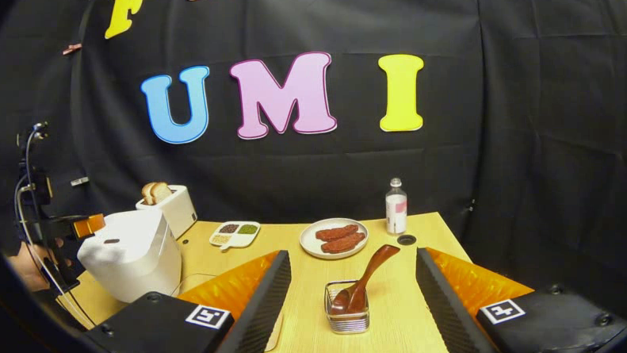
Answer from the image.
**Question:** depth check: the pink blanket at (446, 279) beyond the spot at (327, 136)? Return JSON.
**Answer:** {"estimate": null}

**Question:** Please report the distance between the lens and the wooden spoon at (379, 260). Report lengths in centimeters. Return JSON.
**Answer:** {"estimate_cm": 39.6}

